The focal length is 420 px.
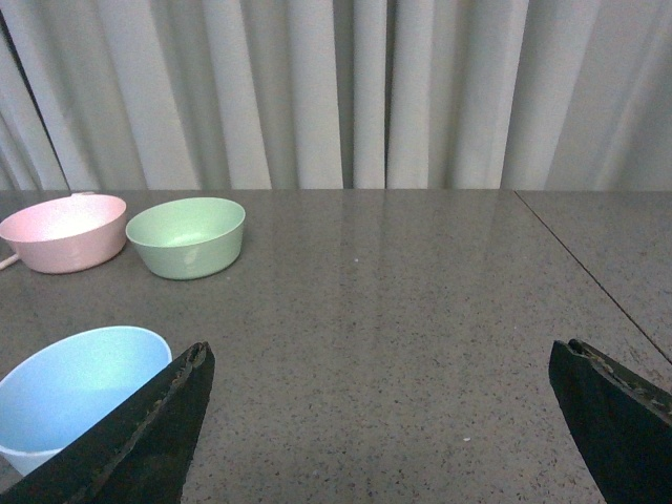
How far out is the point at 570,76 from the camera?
54.3 cm

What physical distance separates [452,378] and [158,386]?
0.834 ft

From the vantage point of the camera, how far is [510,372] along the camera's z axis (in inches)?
11.86

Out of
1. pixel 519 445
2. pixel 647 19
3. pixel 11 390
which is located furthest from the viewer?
pixel 647 19

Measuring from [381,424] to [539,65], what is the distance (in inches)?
20.16

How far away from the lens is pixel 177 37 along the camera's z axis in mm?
556

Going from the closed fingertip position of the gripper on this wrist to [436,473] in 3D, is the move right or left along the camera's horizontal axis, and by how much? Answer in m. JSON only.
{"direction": "right", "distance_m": 0.049}

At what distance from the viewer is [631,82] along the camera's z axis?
22.61 inches

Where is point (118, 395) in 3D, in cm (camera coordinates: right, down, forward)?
(-12.6, 8.0, 24.0)

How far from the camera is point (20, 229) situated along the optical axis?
0.443 m

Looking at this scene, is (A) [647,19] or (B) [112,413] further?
(A) [647,19]

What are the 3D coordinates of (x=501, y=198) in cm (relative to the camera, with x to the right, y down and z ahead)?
(23.1, -8.2, 58.6)

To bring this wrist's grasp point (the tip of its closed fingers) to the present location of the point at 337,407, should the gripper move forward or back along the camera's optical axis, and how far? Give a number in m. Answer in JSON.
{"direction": "forward", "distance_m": 0.176}

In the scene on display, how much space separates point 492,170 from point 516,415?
0.427 meters

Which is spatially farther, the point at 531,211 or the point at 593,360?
the point at 531,211

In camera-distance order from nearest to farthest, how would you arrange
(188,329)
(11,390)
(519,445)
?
(11,390), (519,445), (188,329)

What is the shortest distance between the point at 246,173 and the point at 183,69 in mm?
164

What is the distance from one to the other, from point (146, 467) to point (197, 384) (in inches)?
0.84

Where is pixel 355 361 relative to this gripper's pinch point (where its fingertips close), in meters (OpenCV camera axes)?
(0.006, 0.056, 0.213)

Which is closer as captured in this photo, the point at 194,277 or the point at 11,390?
the point at 11,390

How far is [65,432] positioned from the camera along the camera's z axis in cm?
22.4

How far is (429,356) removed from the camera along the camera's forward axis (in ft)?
1.038

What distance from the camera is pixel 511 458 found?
242mm

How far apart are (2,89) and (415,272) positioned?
1.980 feet

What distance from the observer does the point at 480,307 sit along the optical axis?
370 mm

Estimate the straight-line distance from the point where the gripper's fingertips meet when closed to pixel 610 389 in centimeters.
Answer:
4.9

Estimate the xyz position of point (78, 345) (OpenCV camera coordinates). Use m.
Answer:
(-0.139, 0.048, 0.223)
